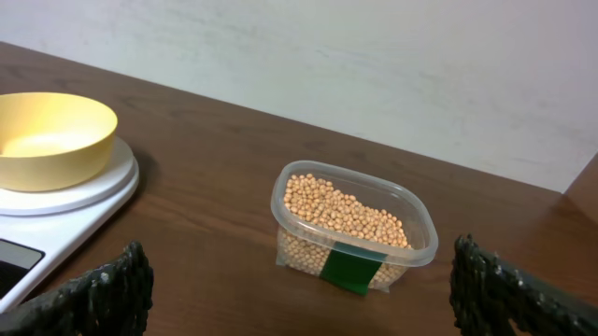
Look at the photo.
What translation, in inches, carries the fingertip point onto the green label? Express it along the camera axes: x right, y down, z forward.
(1.9, 2.4, 7.2)

